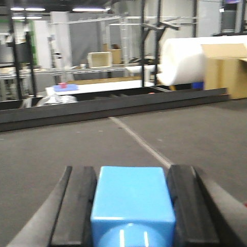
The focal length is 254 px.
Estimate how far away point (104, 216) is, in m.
0.08
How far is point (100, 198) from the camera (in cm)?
9.2
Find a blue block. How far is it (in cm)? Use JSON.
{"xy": [132, 200], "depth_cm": 9.2}
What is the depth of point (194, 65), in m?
1.73
